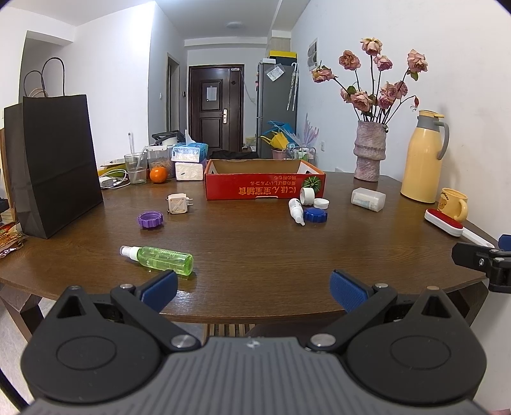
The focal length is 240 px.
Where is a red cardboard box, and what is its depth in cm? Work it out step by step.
Position in the image: (265, 188)
Endpoints: (203, 179), (325, 179)
Apparent span = 325 - 203 = 122 px
Real span ~ 33.5 cm
Distance from the camera = focal length * real span / apparent span = 240 * 33.5 / 122 = 65.9 cm
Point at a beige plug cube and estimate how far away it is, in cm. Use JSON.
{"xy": [177, 203], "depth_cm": 54.0}
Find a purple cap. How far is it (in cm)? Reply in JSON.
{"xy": [150, 219], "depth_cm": 46.1}
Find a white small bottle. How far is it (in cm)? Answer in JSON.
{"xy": [295, 211], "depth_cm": 51.8}
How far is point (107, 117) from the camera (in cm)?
260.3
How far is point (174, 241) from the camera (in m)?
0.429
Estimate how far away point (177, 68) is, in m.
3.708
